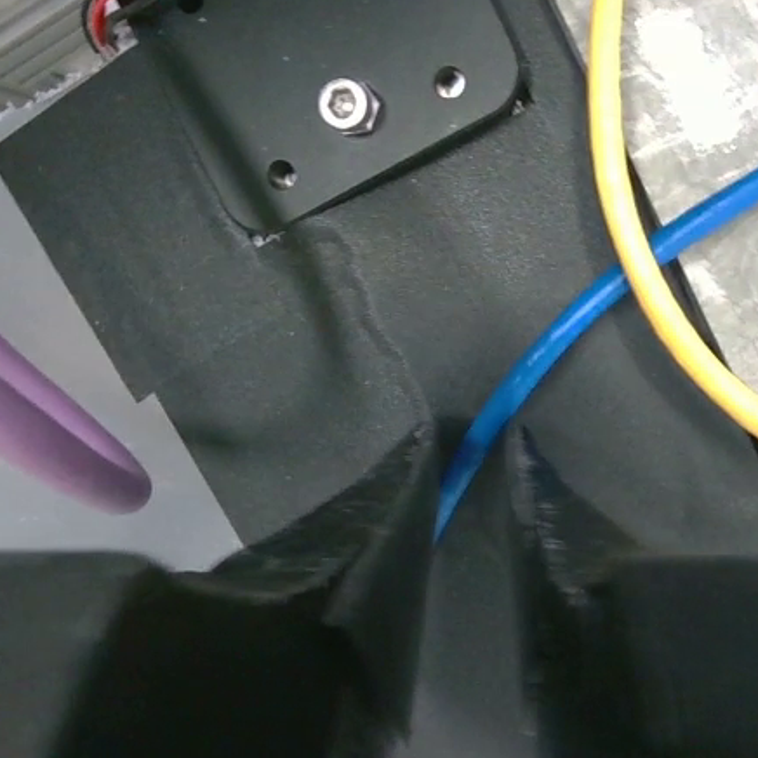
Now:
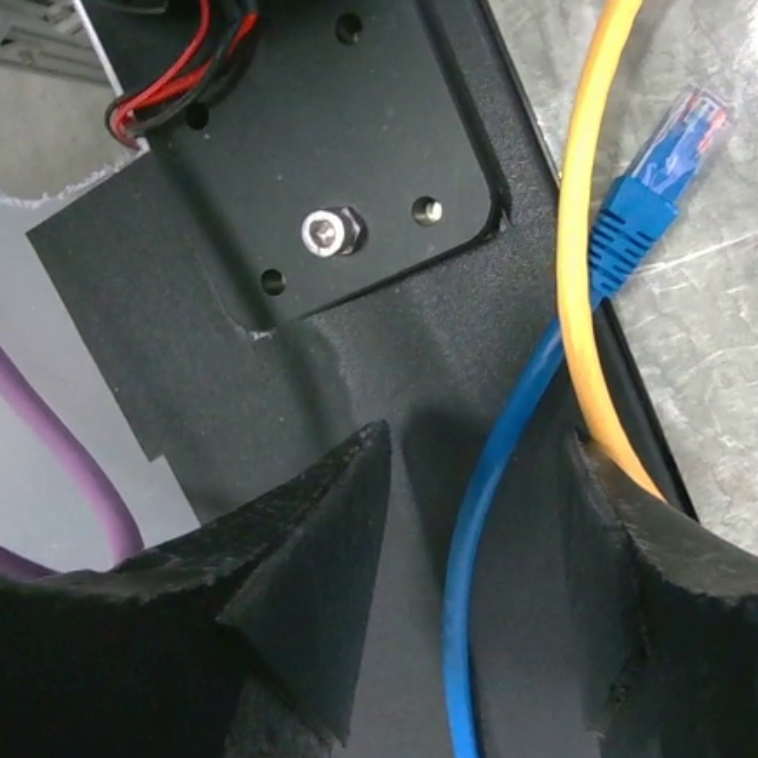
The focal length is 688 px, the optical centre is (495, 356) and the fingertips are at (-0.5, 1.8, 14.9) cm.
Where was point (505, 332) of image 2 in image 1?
[535, 216]
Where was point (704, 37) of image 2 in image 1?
out of view
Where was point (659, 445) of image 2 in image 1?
[699, 324]
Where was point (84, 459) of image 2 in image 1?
[73, 409]
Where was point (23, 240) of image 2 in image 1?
out of view
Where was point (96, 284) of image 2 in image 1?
[72, 203]
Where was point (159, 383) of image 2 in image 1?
[147, 309]
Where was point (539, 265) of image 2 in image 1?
[566, 141]
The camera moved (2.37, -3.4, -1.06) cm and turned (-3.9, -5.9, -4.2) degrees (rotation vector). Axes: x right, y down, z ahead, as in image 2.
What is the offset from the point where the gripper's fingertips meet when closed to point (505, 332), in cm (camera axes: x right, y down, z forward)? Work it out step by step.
Match in image 1: (535, 216)
Lens distortion: small
Without the rotation = (535, 216) rotated by (3.9, 5.9, 4.2) degrees = (620, 170)
Disparity in y = 170 - 332 = -162 px
Pixels from centre = 170 - 356 = -186 px
Depth = (focal length * move down - pixels from centre * move ahead) / disparity = (688 * (-3.4) - (-186) * (-1.06)) / (-162) = (-2339.2 - 197.16) / (-162) = -2536.36 / (-162) = 15.7 cm
Right of the camera = (x - centre x) * depth / focal length = (505 - 495) * 15.7 / 688 = 0.2 cm
Down from the camera = (y - centre y) * depth / focal length = (332 - 356) * 15.7 / 688 = -0.5 cm
From the fingertips = (right, down, depth) - fingertips = (0.2, -0.5, 15.7) - (-0.5, 1.8, 14.9) = (0.7, -2.3, 0.8) cm
Between the fingers? no
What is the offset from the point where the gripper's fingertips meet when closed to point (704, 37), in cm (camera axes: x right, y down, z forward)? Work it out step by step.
Match in image 1: out of view, so can't triangulate
Depth: about 13.5 cm
Right of the camera = (x - centre x) * depth / focal length = (704 - 495) * 13.5 / 688 = 4.1 cm
Down from the camera = (y - centre y) * depth / focal length = (37 - 356) * 13.5 / 688 = -6.3 cm
From the fingertips = (right, down, depth) - fingertips = (4.1, -6.3, 13.5) - (-0.5, 1.8, 14.9) = (4.6, -8.1, -1.4) cm
Between the fingers? no
